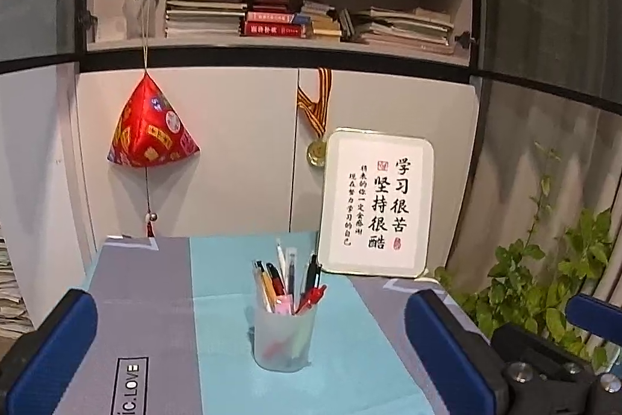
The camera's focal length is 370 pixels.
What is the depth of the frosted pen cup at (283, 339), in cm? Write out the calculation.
True size ≈ 6.5 cm
Edges: (253, 339), (311, 339)
Size in the image = 311 - 253 = 58 px
Distance = focal length × true size / size in the image = 370 × 6.5 / 58 = 41.5 cm
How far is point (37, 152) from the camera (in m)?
0.743
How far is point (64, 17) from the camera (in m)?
0.666
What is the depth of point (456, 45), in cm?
91.7
